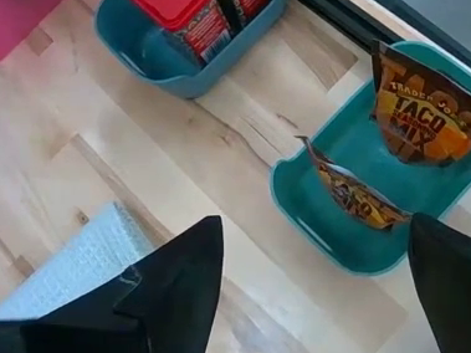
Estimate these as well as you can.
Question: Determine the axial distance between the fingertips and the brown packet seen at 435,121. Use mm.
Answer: 145 millimeters.

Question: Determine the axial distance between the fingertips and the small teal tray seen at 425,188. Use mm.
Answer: 193 millimeters.

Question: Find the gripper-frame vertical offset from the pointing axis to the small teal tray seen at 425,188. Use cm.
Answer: 6.9 centimeters down.

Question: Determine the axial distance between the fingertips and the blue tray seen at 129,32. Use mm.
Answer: 280 millimeters.

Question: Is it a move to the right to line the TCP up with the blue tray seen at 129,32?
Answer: No.

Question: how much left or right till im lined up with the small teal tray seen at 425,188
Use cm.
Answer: 9.7 centimeters to the right.

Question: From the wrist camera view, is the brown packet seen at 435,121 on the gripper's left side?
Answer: No.

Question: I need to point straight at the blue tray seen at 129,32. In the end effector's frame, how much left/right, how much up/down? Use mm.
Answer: 150 millimeters to the left, then 42 millimeters up.

